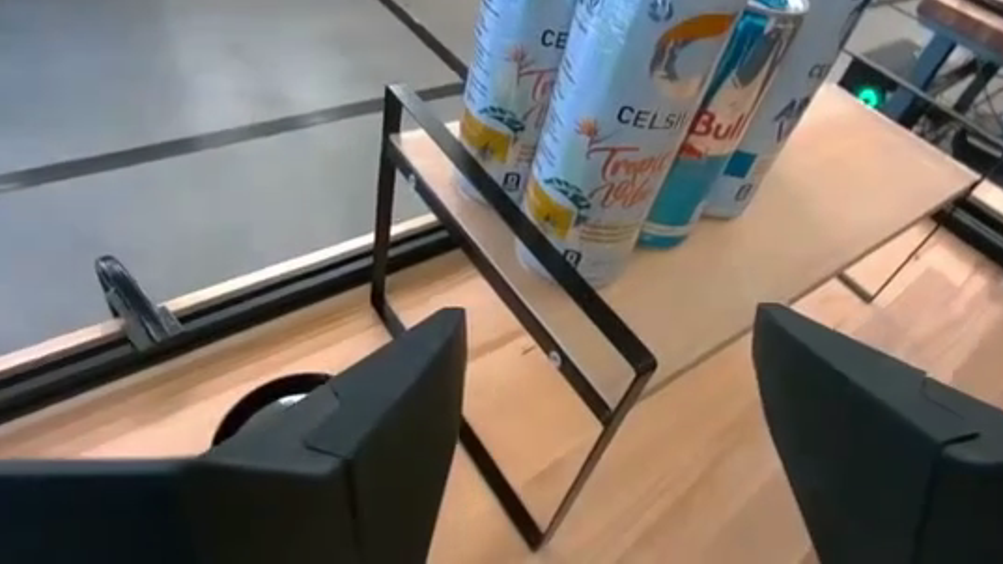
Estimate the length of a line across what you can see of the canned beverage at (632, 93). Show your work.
True span ≈ 5.2 cm
Opposite edges: (563, 62), (690, 120)
Span in pixels = √((690 - 563)² + (120 - 62)²) = 140 px
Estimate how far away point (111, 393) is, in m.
0.34
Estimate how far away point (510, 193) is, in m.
0.31
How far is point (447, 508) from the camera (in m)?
0.34
